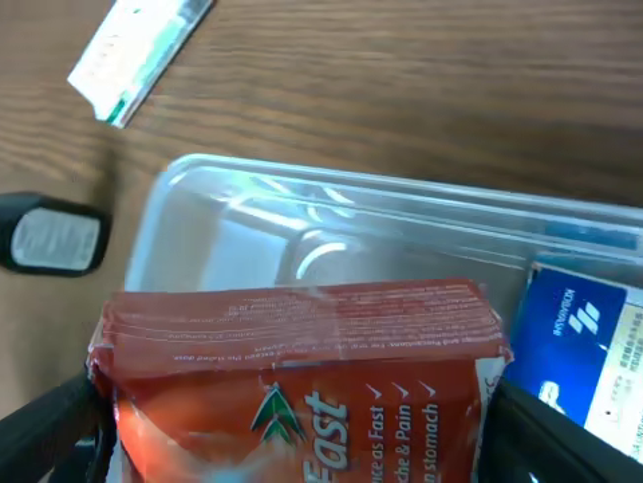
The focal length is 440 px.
Input: Which has the larger depth value, the black bottle seen at (x=27, y=235) or the brown wooden worktop seen at (x=472, y=93)?
Output: The black bottle.
Input: Does the red carton seen at (x=296, y=356) appear closer to the camera than the blue-and-white box seen at (x=618, y=362) in this picture? Return a boolean.
Output: True
Input: Please report the distance between the lens and the spot at (x=477, y=314).
Output: Approx. 8.6 cm.
Input: What is the depth value of the white-and-green carton seen at (x=139, y=54)?
Output: Approx. 27.7 cm.
Input: Can you tell how far the spot at (x=607, y=307) is from the camera?
Output: Approx. 15.7 cm.
Input: The spot at (x=588, y=419) — depth?
Output: Approx. 15.3 cm.
Input: Looking at this photo, what's the depth of the spot at (x=529, y=62)?
Output: Approx. 20.6 cm.
Input: Of the spot at (x=411, y=271) and the spot at (x=231, y=376), which has the smaller depth?
Output: The spot at (x=231, y=376).
